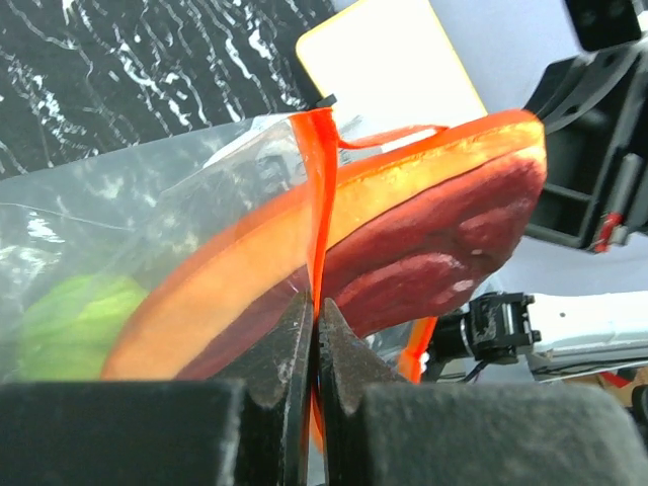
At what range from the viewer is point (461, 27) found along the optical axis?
2.270ft

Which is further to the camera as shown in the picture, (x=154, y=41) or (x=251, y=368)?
(x=154, y=41)

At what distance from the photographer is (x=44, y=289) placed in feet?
1.046

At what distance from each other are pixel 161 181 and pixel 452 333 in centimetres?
41.5

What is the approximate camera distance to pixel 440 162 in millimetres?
165

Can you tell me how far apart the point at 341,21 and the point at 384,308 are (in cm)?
51.7

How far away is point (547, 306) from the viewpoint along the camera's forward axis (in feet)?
1.728

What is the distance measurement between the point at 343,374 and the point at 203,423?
0.050 meters

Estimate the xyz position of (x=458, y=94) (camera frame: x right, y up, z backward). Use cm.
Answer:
(19.7, 21.8, -64.6)

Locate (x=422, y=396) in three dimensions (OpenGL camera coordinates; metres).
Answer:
(0.007, -0.012, -0.033)

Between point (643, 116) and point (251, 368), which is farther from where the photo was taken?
point (643, 116)

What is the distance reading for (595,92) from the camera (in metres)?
0.209

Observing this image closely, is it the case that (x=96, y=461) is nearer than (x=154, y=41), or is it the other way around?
(x=96, y=461)

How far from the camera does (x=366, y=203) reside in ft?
0.536

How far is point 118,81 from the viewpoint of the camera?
0.410 m

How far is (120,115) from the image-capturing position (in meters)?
0.400

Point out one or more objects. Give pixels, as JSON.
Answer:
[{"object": "red-orange zipper", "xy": [317, 192]}, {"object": "pale-green cabbage", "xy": [76, 324]}]

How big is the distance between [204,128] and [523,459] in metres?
0.478
